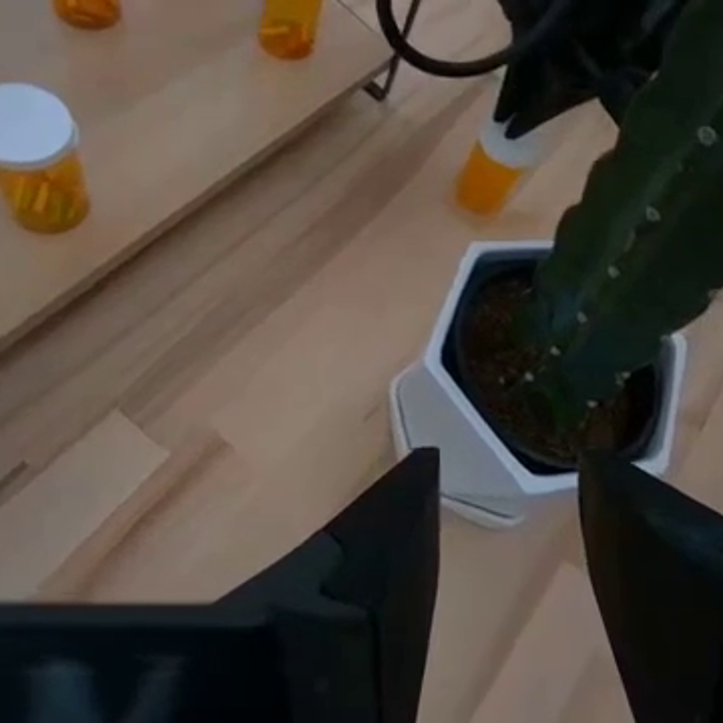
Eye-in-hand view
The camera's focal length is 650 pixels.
the way the bottle at (19,121) has to move sideways to be horizontally centred in the shot: right.
best vertical move in the frame to get away from the bottle at (19,121): down
